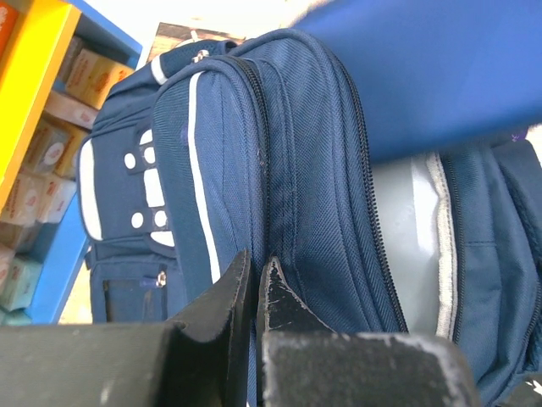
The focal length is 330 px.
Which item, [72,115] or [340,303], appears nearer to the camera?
[340,303]

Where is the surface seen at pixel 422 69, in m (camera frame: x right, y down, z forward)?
(0.076, -0.071, 0.170)

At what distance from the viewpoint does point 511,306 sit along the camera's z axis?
0.193 metres

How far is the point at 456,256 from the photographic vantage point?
0.641 feet

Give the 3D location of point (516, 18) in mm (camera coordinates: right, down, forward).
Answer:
(111, -87, 152)

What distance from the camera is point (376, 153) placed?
0.187m

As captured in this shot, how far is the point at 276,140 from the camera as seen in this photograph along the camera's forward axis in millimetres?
143

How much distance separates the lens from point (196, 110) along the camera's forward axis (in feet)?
0.526

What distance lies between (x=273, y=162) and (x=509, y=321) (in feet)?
0.562

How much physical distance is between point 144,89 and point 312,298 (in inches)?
11.40

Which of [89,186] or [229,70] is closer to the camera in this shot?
[229,70]

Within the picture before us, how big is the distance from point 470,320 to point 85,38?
0.545 m

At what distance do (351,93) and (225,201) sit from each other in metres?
0.072

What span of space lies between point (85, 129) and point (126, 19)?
174mm

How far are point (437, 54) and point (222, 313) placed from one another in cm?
16.6

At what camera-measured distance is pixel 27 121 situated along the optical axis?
0.346 metres

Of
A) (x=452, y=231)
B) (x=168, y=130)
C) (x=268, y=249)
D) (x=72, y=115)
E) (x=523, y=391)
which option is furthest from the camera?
(x=72, y=115)

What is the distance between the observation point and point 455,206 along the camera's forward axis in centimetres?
20.1

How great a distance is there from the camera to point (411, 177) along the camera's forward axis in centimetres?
21.3

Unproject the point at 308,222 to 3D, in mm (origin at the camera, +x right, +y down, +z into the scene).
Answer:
(13, 7, 137)

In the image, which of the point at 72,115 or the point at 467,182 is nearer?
the point at 467,182

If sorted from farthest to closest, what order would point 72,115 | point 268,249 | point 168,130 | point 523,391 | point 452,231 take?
point 72,115, point 523,391, point 452,231, point 168,130, point 268,249

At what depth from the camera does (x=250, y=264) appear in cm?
12.1
